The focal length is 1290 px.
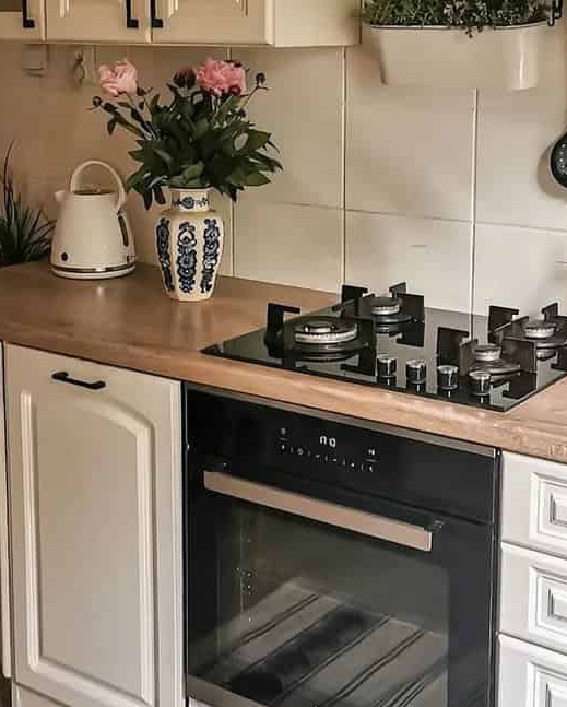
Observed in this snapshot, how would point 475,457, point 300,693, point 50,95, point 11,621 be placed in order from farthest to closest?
point 50,95 > point 11,621 > point 300,693 > point 475,457

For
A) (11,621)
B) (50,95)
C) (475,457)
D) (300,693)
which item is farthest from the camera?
(50,95)

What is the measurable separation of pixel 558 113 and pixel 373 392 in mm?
715

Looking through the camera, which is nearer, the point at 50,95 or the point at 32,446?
the point at 32,446

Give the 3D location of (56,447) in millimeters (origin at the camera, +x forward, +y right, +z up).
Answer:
(2554, -447, -184)

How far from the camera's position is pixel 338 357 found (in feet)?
7.39

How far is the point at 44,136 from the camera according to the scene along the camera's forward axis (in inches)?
130

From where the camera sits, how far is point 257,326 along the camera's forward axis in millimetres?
2511

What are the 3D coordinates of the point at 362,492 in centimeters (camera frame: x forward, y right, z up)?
(210, 13, -22)

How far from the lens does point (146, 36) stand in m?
2.57

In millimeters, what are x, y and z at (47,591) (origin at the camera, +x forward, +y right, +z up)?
(2656, -481, -484)

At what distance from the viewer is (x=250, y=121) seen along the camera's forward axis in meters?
2.81

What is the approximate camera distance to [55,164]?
330 cm

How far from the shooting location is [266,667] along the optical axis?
2341 millimetres

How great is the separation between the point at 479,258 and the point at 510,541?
2.51ft

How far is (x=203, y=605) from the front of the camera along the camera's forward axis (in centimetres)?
239

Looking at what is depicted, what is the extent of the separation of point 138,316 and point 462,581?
923 mm

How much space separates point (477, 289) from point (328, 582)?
0.70 metres

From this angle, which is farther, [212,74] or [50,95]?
[50,95]

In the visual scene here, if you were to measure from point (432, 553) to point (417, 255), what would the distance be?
31.3 inches

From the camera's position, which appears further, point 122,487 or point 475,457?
point 122,487

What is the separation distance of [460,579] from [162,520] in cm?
63

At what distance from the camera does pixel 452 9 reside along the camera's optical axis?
2338 mm
